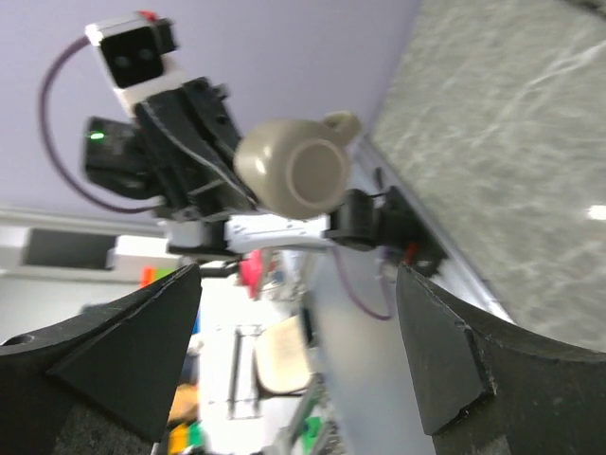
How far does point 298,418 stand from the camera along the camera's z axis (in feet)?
3.189

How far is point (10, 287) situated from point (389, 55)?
2.969 meters

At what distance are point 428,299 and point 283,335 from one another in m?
1.590

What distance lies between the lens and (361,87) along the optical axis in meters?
0.767

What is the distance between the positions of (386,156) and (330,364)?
49.6cm

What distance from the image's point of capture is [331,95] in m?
0.766

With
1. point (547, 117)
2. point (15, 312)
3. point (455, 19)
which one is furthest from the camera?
point (15, 312)

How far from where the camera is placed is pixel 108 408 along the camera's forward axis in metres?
0.081

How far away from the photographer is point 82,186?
0.792 meters

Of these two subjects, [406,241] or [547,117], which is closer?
[547,117]

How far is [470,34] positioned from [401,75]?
185mm

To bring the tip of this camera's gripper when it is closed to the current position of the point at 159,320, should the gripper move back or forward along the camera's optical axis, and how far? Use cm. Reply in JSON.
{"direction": "back", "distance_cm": 4.2}

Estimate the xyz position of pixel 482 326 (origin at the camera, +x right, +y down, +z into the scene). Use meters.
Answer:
(0.039, 0.023, 0.083)

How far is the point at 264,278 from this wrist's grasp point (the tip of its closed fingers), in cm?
144.2

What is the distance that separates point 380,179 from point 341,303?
31.1 centimetres

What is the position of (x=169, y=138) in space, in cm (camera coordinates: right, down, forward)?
(-10.6, -6.5, 27.7)

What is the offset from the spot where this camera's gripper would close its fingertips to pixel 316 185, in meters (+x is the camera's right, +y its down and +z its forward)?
(0.009, -0.042, 0.072)

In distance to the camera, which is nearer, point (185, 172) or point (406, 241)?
point (185, 172)

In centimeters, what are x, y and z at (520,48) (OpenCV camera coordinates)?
(26.1, -21.9, 45.7)

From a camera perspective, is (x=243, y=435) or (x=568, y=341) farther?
(x=243, y=435)

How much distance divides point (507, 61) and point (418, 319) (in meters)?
0.488

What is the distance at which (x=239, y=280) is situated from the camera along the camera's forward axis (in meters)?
1.590

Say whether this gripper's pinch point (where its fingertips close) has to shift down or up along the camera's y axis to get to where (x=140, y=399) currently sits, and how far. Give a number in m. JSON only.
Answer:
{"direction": "down", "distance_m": 0.027}

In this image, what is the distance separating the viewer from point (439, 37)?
61.4 cm

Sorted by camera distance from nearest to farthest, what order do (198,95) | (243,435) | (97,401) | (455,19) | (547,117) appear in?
(97,401), (198,95), (547,117), (455,19), (243,435)

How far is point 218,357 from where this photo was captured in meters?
1.973

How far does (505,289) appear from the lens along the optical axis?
44.2 cm
